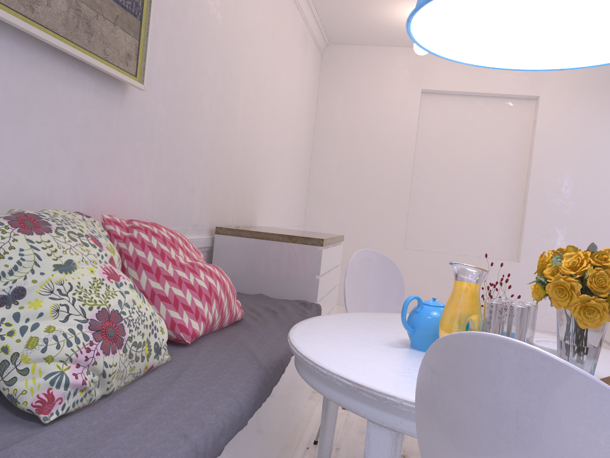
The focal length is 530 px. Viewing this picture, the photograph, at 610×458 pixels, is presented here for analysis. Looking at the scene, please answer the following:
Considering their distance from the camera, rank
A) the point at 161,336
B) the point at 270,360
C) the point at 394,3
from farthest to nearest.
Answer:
the point at 394,3, the point at 270,360, the point at 161,336

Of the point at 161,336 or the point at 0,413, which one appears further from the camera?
the point at 161,336

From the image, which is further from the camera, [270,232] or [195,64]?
[270,232]

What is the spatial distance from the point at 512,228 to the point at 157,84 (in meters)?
4.58

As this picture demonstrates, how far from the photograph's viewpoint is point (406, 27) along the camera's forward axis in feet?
3.87

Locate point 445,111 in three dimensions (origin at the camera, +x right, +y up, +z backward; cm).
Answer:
(158, 131, -592)

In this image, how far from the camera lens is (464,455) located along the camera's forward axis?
0.74 meters

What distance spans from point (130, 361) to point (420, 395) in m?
0.79

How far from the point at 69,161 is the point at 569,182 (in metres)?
5.20

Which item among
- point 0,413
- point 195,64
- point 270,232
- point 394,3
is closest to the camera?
point 0,413

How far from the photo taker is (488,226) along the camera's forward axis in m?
5.85

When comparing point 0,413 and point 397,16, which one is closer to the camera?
point 0,413

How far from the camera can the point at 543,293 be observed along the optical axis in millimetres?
1255

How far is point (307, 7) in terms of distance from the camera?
4.93 m

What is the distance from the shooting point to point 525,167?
5.77 m

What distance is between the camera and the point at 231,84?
10.7 ft

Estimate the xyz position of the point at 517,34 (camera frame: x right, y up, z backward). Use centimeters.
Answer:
(55, 51, -137)

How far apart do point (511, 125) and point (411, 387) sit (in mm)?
5295

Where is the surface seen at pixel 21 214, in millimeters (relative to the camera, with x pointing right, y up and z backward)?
(-717, 35, -1337)

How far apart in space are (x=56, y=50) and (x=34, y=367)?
105 centimetres

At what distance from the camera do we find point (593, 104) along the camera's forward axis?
18.1 feet

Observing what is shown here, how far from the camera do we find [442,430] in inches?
31.5

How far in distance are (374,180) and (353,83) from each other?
112 centimetres
